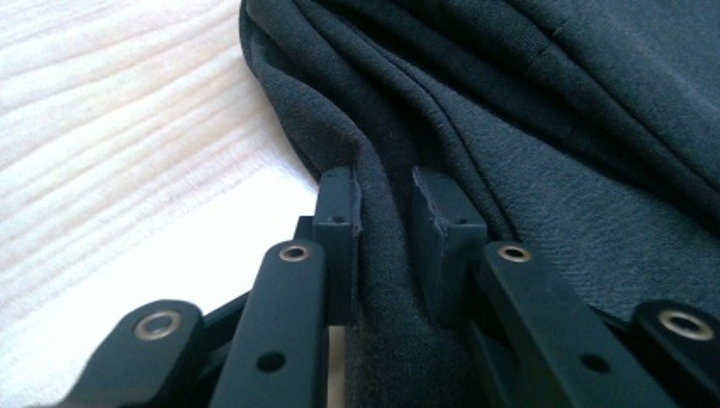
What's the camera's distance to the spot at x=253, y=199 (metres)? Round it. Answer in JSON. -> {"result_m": 0.11}
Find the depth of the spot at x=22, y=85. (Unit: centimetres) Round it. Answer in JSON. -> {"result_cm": 12}
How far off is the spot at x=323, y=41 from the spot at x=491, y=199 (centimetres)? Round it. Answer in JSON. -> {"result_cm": 7}
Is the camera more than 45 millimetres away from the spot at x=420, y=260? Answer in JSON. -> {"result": true}
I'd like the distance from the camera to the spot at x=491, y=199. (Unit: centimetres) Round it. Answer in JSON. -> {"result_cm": 10}
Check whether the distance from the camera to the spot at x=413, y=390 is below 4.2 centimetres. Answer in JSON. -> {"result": false}
